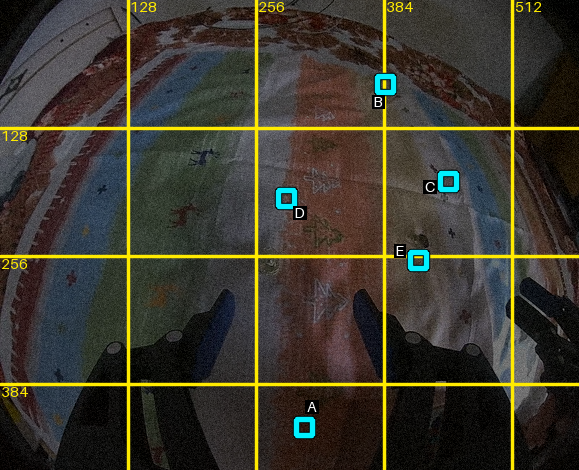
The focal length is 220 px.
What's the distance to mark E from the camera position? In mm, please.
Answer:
About 225 millimetres.
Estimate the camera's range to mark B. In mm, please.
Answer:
About 417 millimetres.
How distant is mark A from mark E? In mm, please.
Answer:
About 209 millimetres.
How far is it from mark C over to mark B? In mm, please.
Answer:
About 313 millimetres.
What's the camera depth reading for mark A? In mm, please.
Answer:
About 136 millimetres.
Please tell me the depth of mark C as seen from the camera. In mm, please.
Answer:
About 292 millimetres.
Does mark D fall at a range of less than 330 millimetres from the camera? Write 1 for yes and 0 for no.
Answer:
1
